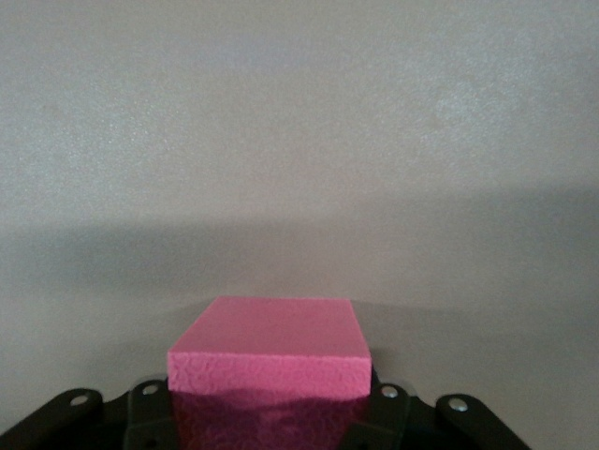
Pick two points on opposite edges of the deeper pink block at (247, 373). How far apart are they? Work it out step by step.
True size ≈ 5.9 cm
Edge pixels: (168, 373), (370, 373)
Size in pixels = 370 - 168 = 202 px
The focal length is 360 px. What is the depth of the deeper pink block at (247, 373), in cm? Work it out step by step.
Depth = focal length × true size / size in pixels = 360 × 5.9 / 202 = 10.5 cm
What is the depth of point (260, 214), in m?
0.156
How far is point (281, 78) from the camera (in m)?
0.148
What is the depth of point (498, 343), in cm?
15.8
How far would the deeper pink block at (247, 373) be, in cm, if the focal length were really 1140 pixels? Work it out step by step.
Depth = focal length × true size / size in pixels = 1140 × 5.9 / 202 = 33.3 cm
